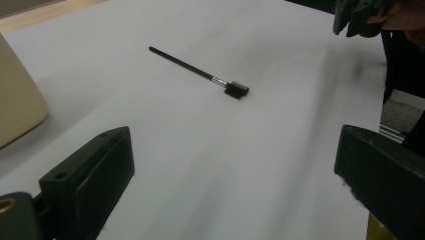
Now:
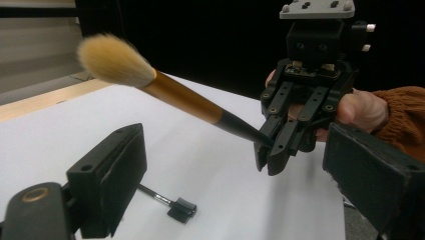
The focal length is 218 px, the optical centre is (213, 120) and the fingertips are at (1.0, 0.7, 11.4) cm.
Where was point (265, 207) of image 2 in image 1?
[311, 95]
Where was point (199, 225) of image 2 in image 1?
[252, 103]
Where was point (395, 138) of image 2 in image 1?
out of view
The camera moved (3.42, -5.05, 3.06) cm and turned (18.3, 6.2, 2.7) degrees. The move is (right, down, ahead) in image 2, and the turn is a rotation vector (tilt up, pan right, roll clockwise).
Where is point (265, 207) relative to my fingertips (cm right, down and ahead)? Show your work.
Match in image 1: (311, 95)
Lens distortion: small
Without the rotation = (311, 95) rotated by (-18.3, -6.2, -2.7) degrees = (285, 161)
Shift in y = 161 - 207 = -46 px
Pixels from centre = 161 - 120 = 41 px
Depth = (focal length * move down - pixels from centre * move ahead) / shift = (218 * (-5.05) - 41 * 3.06) / (-46) = (-1100.9 - 125.46) / (-46) = -1226.36 / (-46) = 26.7 cm
Right of the camera = (x - centre x) * depth / focal length = (265 - 213) * 26.7 / 218 = 6.4 cm
Down from the camera = (y - centre y) * depth / focal length = (207 - 120) * 26.7 / 218 = 10.7 cm
From the fingertips = (right, down, depth) - fingertips = (6.4, 10.7, 26.7) - (1.0, 0.7, 11.4) = (5.4, 10.0, 15.3) cm
Between the fingers? no
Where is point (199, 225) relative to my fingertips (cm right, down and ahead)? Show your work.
Match in image 1: (252, 103)
Lens distortion: small
Without the rotation = (252, 103) rotated by (-18.3, -6.2, -2.7) degrees = (229, 172)
Shift in y = 172 - 225 = -53 px
Pixels from centre = 172 - 120 = 52 px
Depth = (focal length * move down - pixels from centre * move ahead) / shift = (218 * (-5.05) - 52 * 3.06) / (-53) = (-1100.9 - 159.12) / (-53) = -1260.02 / (-53) = 23.8 cm
Right of the camera: about -1.4 cm
Down from the camera: about 11.6 cm
From the fingertips = (right, down, depth) - fingertips = (-1.4, 11.6, 23.8) - (1.0, 0.7, 11.4) = (-2.4, 10.9, 12.4) cm
Between the fingers? no
